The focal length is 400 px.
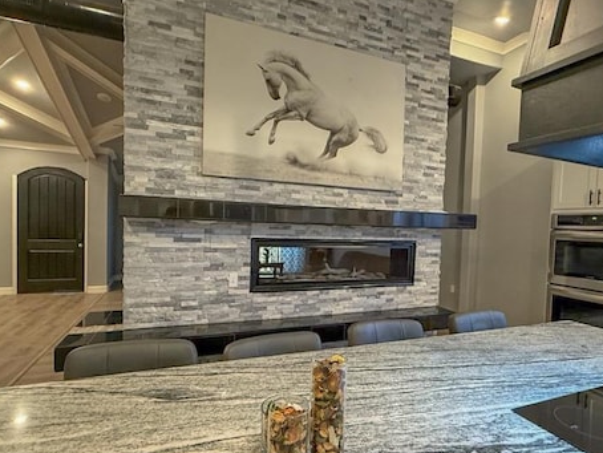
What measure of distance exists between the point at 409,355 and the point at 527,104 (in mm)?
966

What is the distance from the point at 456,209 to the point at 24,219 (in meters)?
6.72

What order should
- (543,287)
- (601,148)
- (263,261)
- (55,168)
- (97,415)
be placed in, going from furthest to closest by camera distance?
(55,168) > (543,287) > (263,261) > (601,148) > (97,415)

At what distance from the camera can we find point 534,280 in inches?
156

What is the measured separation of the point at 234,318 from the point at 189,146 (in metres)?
1.31

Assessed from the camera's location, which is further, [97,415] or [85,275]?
[85,275]

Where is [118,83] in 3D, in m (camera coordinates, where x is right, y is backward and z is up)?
(-2.02, -4.64, 1.60)

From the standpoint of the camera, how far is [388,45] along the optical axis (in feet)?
11.7

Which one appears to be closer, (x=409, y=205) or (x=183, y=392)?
(x=183, y=392)

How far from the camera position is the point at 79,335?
2.69 m

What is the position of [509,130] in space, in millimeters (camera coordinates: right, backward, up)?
(2342, -4347, 1069)

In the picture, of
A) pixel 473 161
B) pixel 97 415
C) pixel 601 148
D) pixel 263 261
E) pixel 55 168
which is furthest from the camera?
pixel 55 168

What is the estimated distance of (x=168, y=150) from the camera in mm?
2887

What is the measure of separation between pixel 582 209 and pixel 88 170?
7163 millimetres

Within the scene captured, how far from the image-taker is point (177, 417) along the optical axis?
3.26 feet

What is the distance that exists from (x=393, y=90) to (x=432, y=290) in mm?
1886

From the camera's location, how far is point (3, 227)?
669 centimetres

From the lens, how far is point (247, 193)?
3.09 meters

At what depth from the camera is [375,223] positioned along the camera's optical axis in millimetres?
3319

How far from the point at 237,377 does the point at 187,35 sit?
255 centimetres

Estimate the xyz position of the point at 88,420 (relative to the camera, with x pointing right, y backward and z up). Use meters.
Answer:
(-0.51, -0.98, -0.47)

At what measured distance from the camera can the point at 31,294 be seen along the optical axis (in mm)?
6743

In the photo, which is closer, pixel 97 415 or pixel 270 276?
pixel 97 415
